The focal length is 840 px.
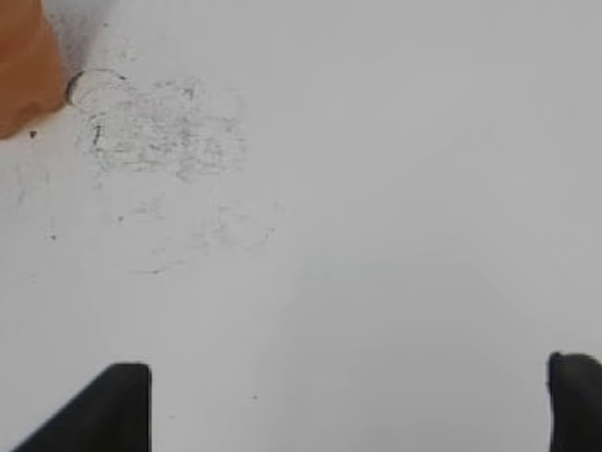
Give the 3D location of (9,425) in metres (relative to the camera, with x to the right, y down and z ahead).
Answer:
(-0.107, 0.074, 0.320)

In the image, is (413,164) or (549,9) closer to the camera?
(413,164)

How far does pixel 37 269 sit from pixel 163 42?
13.9 cm

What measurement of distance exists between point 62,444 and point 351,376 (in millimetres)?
247

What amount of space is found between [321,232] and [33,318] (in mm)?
123

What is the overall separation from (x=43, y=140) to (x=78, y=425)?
317 millimetres

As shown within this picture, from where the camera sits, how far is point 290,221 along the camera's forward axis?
0.375m

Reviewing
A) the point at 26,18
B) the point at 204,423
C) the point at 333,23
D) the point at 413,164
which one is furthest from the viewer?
the point at 333,23

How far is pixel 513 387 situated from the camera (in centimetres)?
33.3

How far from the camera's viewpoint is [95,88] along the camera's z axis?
41.5cm

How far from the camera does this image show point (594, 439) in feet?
0.314

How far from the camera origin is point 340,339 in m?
0.343

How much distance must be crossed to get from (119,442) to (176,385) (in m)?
0.234

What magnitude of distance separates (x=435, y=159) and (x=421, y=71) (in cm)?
5.6

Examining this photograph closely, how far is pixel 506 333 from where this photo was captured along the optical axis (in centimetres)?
34.6

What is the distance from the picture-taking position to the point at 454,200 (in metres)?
0.384

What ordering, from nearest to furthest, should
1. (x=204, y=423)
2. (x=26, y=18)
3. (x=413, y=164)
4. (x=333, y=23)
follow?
(x=204, y=423)
(x=26, y=18)
(x=413, y=164)
(x=333, y=23)

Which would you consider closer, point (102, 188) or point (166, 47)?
point (102, 188)

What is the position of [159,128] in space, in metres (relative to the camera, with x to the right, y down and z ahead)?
(-0.066, -0.045, 0.403)

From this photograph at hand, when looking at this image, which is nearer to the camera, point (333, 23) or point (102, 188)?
point (102, 188)

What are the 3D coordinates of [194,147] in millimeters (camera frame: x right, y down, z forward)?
(-49, -36, 398)

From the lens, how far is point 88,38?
432 millimetres

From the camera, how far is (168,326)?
0.345 metres
